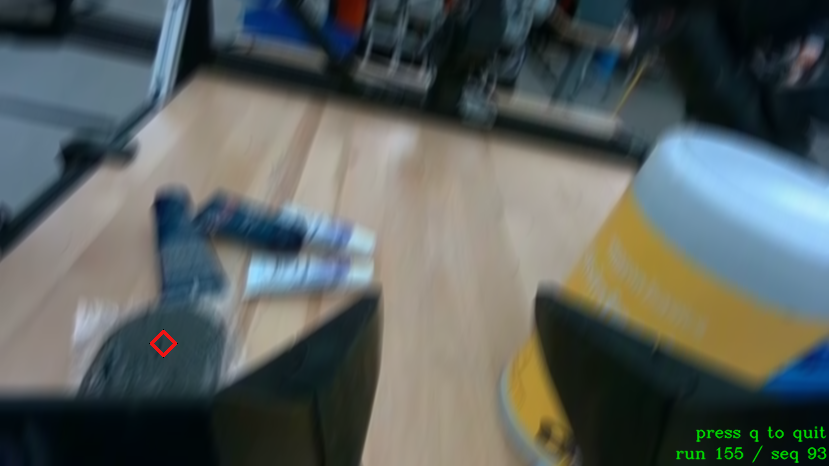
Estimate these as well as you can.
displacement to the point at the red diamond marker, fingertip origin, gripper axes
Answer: left by 17.9 centimetres / down by 10.9 centimetres / forward by 13.6 centimetres
